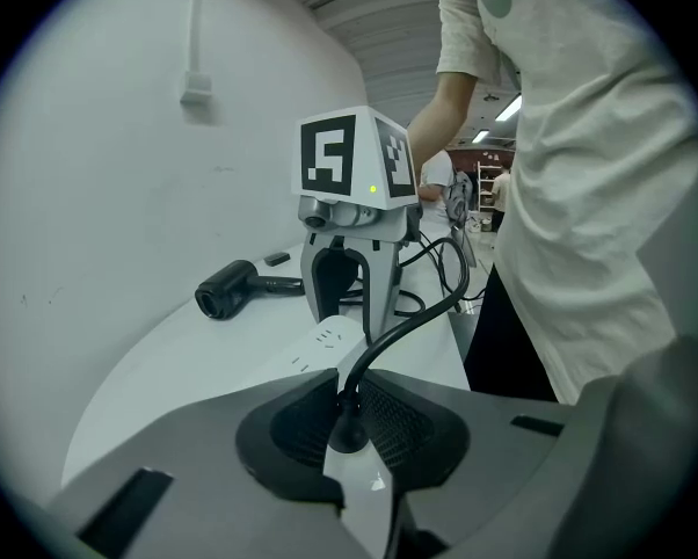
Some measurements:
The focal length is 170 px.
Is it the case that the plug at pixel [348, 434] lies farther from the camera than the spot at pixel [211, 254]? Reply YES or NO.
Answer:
NO
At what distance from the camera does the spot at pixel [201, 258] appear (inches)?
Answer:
Maybe 15.1 inches.
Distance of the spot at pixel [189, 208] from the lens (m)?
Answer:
That's 0.338 metres.
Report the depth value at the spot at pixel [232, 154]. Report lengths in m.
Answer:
Looks like 0.418 metres.
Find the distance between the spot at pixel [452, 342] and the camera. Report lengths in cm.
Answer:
The spot at pixel [452, 342] sits about 16.2 centimetres away.
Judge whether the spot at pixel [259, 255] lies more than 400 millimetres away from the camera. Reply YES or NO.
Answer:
YES
